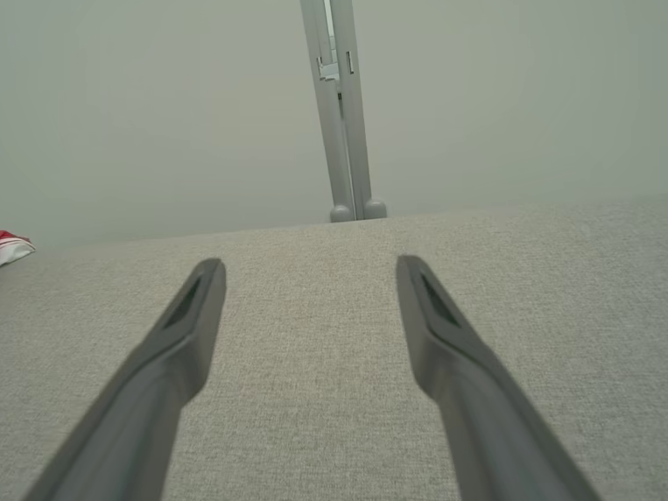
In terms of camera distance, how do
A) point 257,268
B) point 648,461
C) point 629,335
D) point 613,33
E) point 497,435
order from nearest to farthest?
point 497,435 < point 648,461 < point 629,335 < point 257,268 < point 613,33

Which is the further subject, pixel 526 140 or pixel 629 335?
pixel 526 140

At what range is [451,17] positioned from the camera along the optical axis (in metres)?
0.596

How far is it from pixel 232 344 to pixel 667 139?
28.03 inches

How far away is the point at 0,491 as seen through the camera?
0.728ft

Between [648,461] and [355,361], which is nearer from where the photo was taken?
[648,461]

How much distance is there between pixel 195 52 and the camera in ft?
2.029

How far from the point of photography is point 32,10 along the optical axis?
22.84 inches

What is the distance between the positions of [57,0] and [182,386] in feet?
2.406

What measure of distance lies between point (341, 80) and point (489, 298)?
437 mm

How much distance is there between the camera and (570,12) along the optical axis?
1.918 ft

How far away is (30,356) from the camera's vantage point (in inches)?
12.47

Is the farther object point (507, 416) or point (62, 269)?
point (62, 269)

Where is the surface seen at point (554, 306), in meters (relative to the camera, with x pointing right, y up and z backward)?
(0.146, -0.038, -0.301)

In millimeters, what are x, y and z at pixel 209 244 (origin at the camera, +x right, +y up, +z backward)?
(-132, 6, -446)

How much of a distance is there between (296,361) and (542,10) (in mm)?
585

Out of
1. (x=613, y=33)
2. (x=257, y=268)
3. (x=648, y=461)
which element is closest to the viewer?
(x=648, y=461)

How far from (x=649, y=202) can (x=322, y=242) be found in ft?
0.990

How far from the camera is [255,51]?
0.620 m

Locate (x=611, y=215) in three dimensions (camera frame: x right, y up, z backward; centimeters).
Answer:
(24.5, 3.1, -40.0)

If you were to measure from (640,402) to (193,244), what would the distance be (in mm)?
386

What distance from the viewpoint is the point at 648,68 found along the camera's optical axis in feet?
2.017

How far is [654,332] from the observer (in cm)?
27.4
